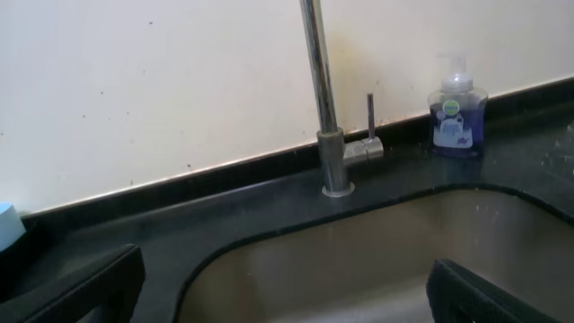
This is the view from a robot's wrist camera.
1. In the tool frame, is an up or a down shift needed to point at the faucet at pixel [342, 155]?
The gripper should go down.
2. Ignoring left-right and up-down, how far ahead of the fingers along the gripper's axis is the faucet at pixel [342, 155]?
30.9 cm more.
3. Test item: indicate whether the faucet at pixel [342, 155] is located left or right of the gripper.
Right!
